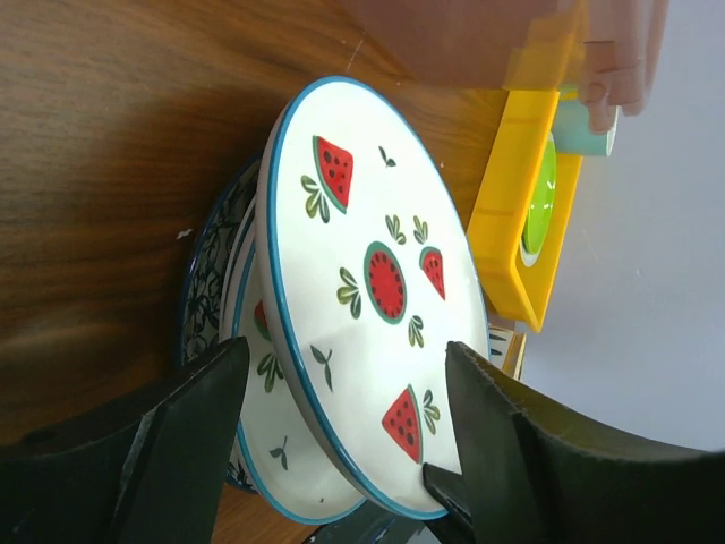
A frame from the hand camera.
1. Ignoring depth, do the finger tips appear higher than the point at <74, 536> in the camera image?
yes
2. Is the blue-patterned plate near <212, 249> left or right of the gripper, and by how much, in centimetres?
5.6 left
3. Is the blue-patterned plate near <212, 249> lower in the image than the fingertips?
no
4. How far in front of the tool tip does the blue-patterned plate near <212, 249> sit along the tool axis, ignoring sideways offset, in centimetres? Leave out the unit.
4.7
